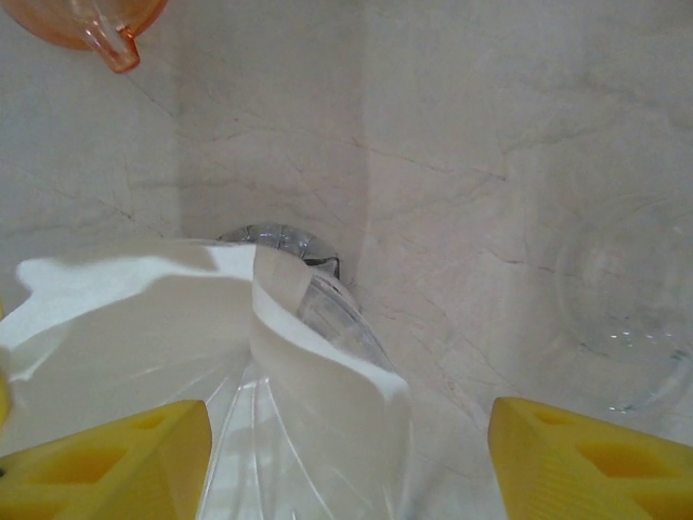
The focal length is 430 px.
Distance from the claw tips to the orange translucent vessel is estimated at 0.210 m.
